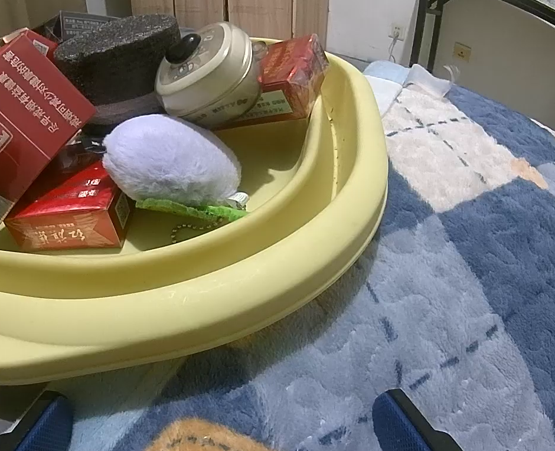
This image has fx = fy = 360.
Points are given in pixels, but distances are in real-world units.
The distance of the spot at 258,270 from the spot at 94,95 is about one hundred twenty-four millimetres.
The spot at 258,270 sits ninety-one millimetres from the camera.
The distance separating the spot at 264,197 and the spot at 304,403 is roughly ninety-four millimetres.
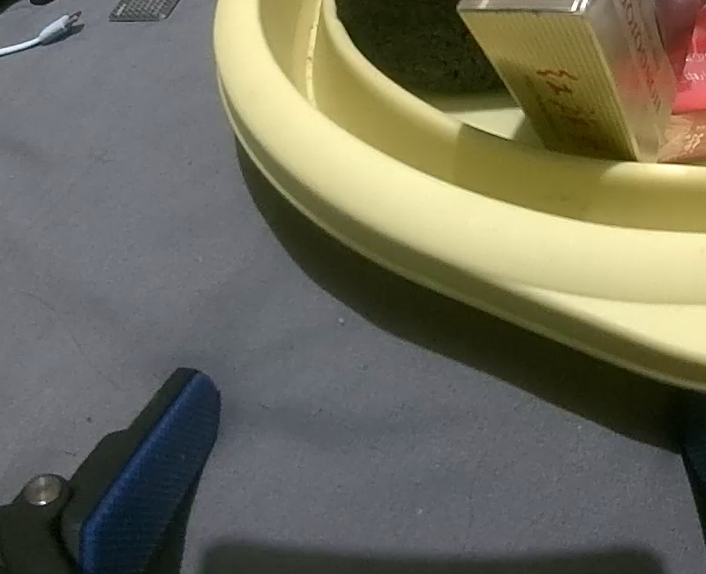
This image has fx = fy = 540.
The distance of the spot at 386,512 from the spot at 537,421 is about thirty-five millimetres.
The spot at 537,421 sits one hundred one millimetres from the camera.
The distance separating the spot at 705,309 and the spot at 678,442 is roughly thirty-six millimetres.
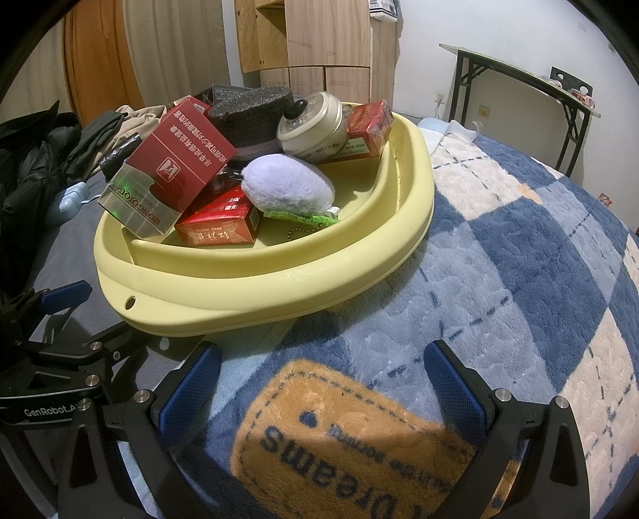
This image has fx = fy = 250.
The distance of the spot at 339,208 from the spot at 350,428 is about one hundred thirty-two millimetres.
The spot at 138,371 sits one hundred two millimetres from the camera.
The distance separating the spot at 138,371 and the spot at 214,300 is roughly eighty-one millimetres.
